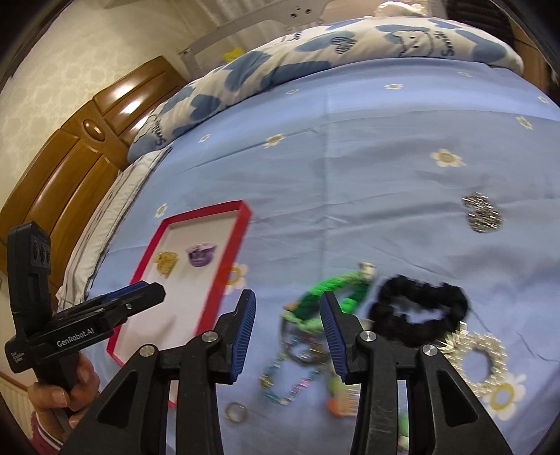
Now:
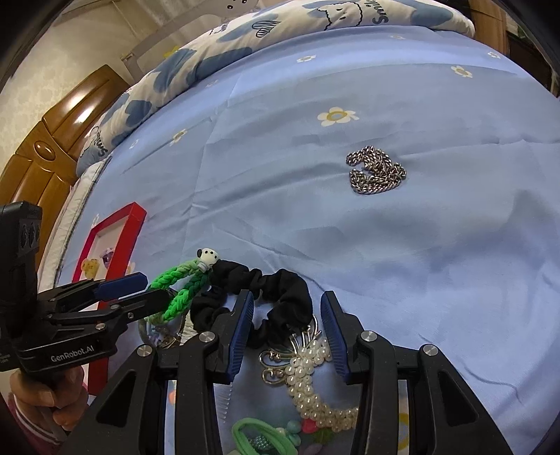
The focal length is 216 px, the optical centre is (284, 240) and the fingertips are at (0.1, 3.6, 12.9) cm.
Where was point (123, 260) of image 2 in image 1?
[230, 261]
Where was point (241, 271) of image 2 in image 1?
[414, 284]
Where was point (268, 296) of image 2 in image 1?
[436, 304]
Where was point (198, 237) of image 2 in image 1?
[342, 249]
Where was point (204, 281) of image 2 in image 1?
[369, 291]
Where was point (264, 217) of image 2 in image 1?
[411, 240]
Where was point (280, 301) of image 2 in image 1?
[447, 308]
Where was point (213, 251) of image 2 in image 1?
[374, 265]
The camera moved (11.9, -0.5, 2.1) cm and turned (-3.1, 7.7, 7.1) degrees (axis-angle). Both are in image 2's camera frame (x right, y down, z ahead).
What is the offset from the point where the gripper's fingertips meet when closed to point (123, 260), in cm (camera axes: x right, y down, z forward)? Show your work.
In image 1: (230, 261)
Lens distortion: too large to triangulate
Depth by eye ≈ 23.4 cm
Right of the camera ≈ -22.1 cm
Down from the camera ≈ 2.7 cm
From the fingertips = (right, down, depth) − fingertips = (-22.1, 2.7, 23.4) − (0.1, 3.6, 12.9) = (-22.2, -0.9, 10.5) cm
If I closed now, would that point be between the fingertips? no
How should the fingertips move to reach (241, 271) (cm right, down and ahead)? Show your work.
In image 1: (414, 284)
Lens distortion: too large to triangulate
Depth by eye ≈ 14.8 cm
Right of the camera = (x − centre x) × depth / focal length = (241 − 284) × 14.8 / 216 = -2.9 cm
Down from the camera = (y − centre y) × depth / focal length = (271 − 240) × 14.8 / 216 = 2.1 cm
From the fingertips = (right, down, depth) − fingertips = (-2.9, 2.1, 14.8) − (0.1, 3.6, 12.9) = (-3.0, -1.5, 1.9) cm
If I closed now, would that point be between the fingertips? no
